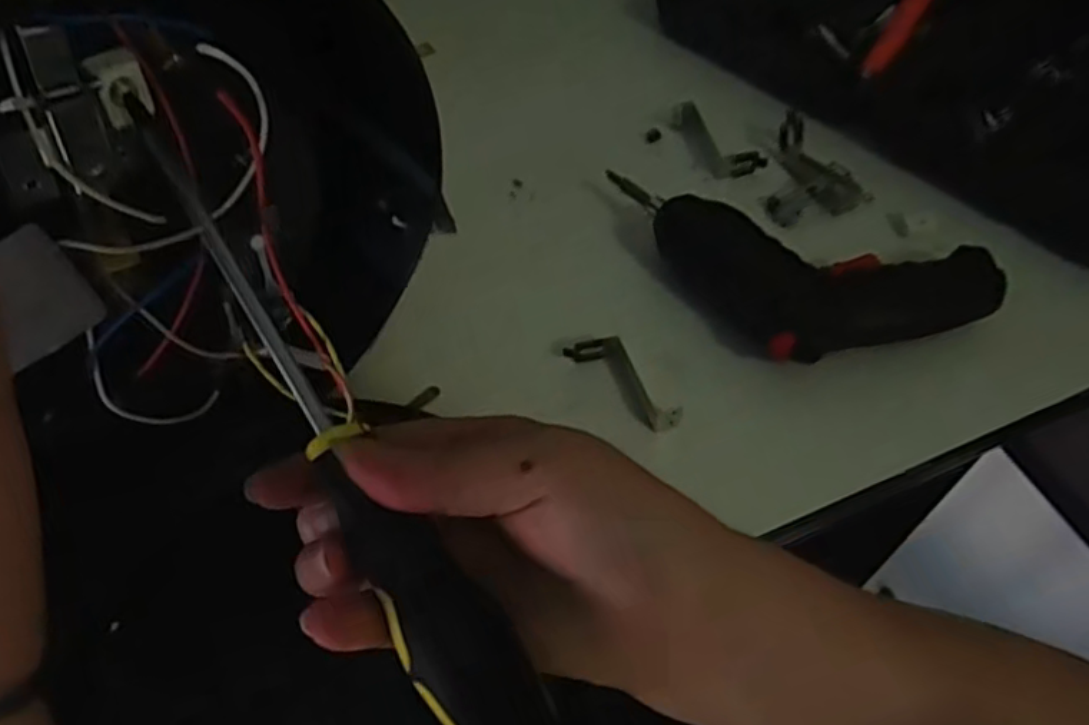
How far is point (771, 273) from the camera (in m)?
0.404
